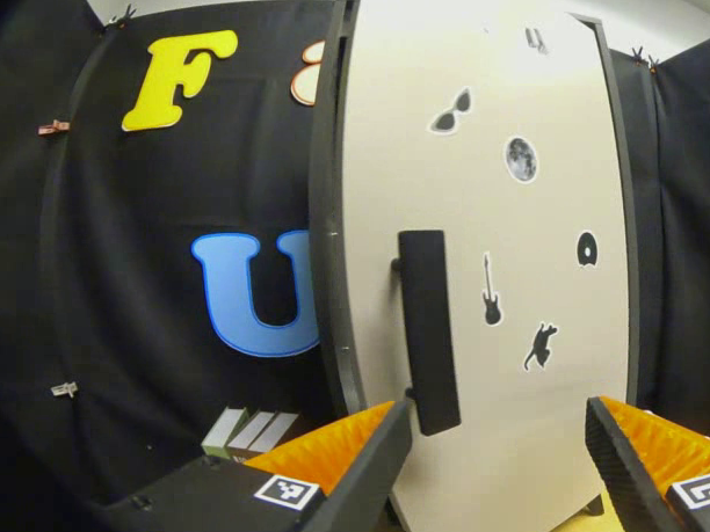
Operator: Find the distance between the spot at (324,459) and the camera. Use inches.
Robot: Roughly 4.4 inches.
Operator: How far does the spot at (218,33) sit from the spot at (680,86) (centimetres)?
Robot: Roughly 145.9 centimetres.
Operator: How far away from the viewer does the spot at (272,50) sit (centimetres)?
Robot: Roughly 82.9 centimetres.
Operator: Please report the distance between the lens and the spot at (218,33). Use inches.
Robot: Roughly 31.3 inches.
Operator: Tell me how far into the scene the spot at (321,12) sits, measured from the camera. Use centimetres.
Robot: Roughly 84.9 centimetres.
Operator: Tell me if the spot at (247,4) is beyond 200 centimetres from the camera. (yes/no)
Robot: No.
